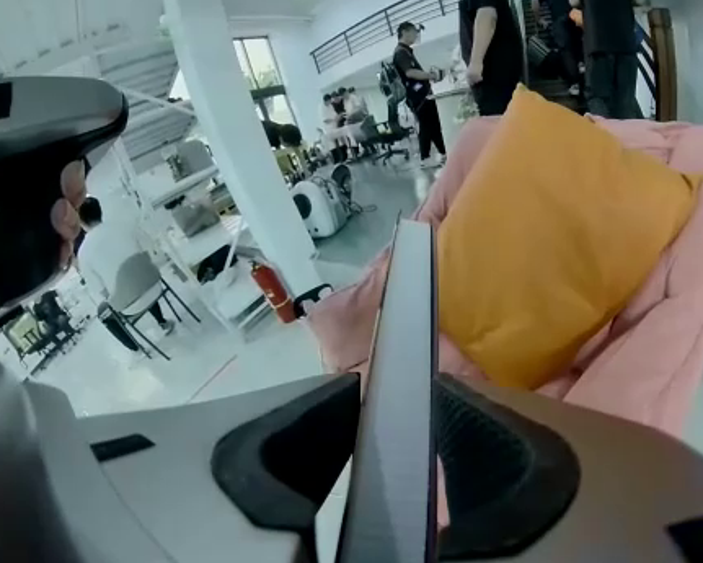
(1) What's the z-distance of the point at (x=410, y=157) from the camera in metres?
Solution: 3.36
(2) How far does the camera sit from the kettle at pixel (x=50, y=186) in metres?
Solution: Not in this picture.
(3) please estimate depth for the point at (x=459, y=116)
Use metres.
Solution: 1.72
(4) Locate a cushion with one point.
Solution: (x=560, y=230)
